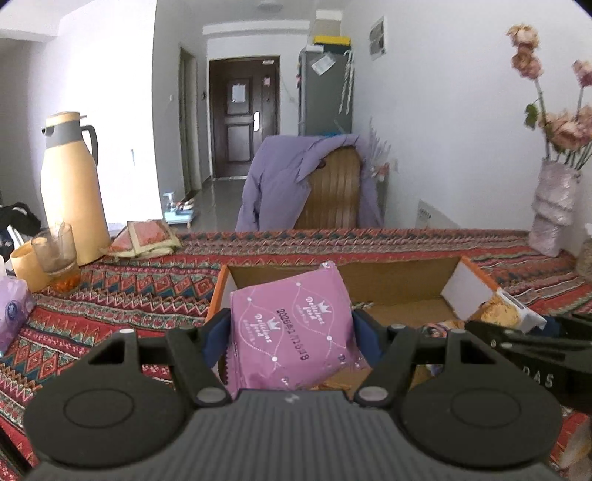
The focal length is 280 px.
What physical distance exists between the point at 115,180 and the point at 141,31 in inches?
60.47

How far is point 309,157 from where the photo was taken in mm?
1072

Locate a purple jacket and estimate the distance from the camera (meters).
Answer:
[281,177], 1.085 meters

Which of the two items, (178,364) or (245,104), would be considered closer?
(178,364)

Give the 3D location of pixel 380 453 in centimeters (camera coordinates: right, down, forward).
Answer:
(1.6, 3.9, 3.9)

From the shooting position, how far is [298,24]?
3.224 meters

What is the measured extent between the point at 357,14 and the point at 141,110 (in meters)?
2.337

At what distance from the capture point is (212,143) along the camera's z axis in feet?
13.994

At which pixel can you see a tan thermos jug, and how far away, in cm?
[72, 188], 39.2 cm

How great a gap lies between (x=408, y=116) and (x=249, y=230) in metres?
1.222

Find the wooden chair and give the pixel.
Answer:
(333, 192)

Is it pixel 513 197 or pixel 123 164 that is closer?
pixel 513 197

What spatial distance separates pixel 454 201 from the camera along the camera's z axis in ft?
3.713

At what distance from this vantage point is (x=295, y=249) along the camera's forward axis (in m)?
0.520

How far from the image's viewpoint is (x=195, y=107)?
3.431 m

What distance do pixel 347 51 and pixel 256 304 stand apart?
3.163 meters

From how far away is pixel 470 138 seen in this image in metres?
0.944

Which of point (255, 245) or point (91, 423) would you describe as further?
point (255, 245)

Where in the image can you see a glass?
[57,252]

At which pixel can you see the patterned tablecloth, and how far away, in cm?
(122, 300), 35.6 cm

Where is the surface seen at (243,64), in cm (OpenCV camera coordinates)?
(-81.1, -297.0, 376.2)

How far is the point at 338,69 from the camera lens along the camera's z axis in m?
2.459
